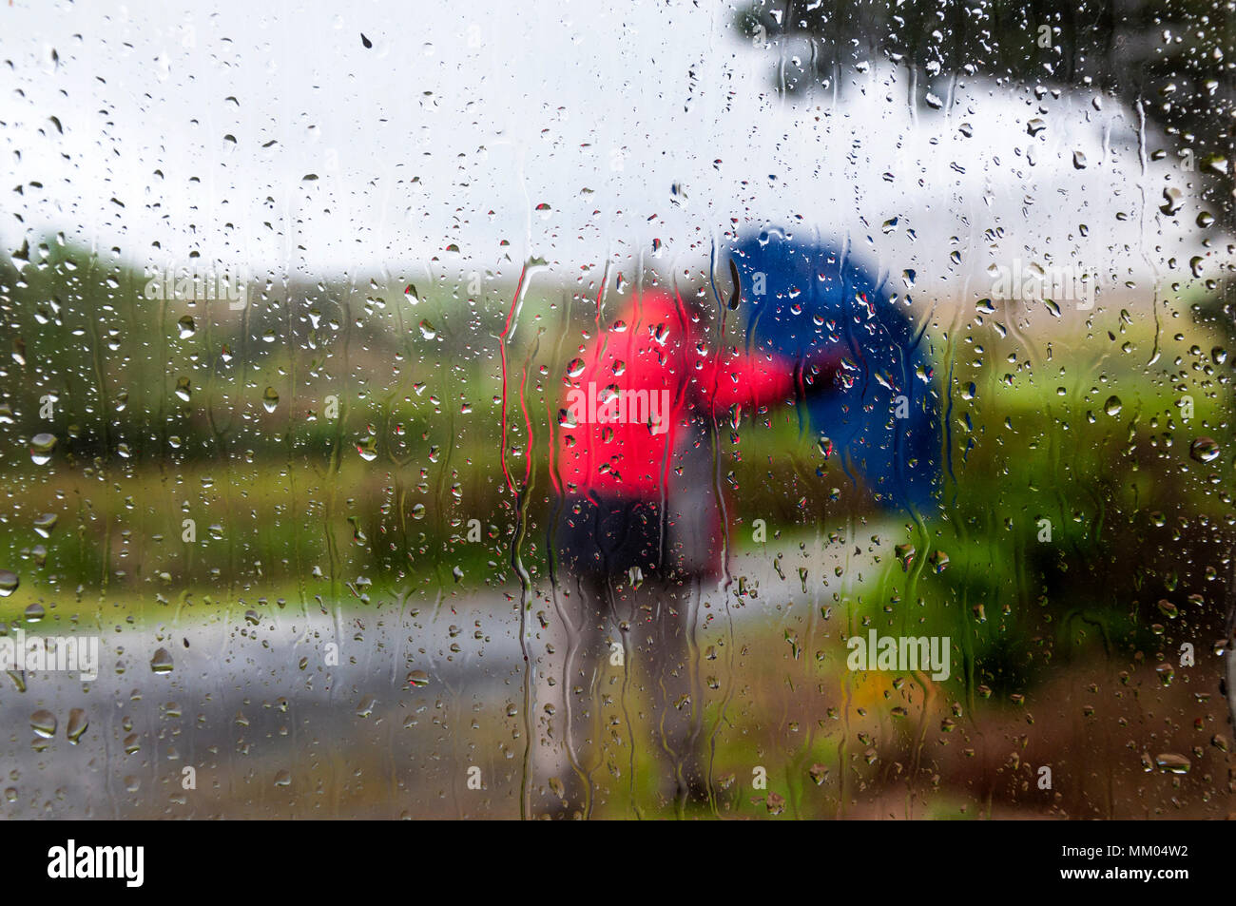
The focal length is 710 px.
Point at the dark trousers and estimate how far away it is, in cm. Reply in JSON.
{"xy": [619, 666], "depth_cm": 219.9}
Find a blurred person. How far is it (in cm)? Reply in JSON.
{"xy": [646, 534], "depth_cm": 218.2}
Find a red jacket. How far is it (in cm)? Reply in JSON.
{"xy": [650, 398], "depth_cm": 216.1}
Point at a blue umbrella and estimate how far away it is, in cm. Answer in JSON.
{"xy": [872, 353], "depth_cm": 216.1}
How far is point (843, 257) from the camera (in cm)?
215.5
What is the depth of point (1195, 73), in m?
2.157
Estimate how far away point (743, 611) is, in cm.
219.4
